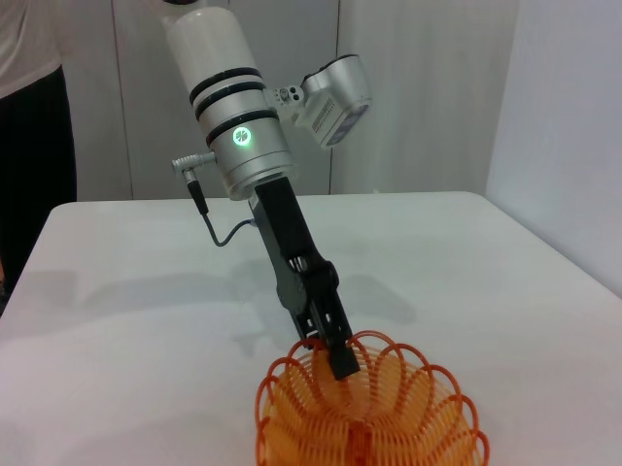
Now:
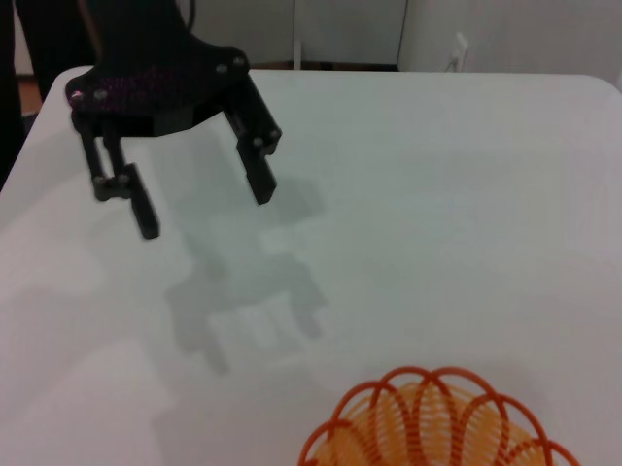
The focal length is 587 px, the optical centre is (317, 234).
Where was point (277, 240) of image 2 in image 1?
[237, 297]
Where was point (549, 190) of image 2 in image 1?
[439, 259]
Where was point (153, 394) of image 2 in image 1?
[151, 390]
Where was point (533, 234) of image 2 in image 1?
[428, 285]
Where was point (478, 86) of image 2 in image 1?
[383, 200]
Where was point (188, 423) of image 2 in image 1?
[179, 404]
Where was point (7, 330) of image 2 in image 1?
[33, 360]
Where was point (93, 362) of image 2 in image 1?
[103, 374]
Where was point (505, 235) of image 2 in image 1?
[408, 286]
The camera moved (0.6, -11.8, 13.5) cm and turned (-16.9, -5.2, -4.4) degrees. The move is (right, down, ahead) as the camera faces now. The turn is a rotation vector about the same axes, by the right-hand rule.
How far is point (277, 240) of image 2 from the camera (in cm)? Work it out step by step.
In image 1: (237, 297)
Lens distortion: small
Without the rotation = (237, 297) rotated by (16.9, 5.2, 4.4) degrees = (292, 118)
Shift in y = 118 − 240 = -122 px
Pixels from centre = 118 − 234 = -116 px
Depth = (focal length × move down − pixels from centre × move ahead) ÷ shift = (587 × (-11.8) − (-116) × 13.5) ÷ (-122) = (-6926.6 − (-1566)) ÷ (-122) = -5360.6 ÷ (-122) = 43.9 cm
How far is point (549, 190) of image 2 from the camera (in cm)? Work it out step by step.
In image 1: (439, 259)
Lens distortion: small
Without the rotation = (439, 259) rotated by (16.9, 5.2, 4.4) degrees = (505, 93)
Shift in y = 93 − 190 = -97 px
Pixels from centre = 93 − 234 = -141 px
Depth = (focal length × move down − pixels from centre × move ahead) ÷ shift = (587 × (-11.8) − (-141) × 13.5) ÷ (-97) = (-6926.6 − (-1903.5)) ÷ (-97) = -5023.1 ÷ (-97) = 51.8 cm
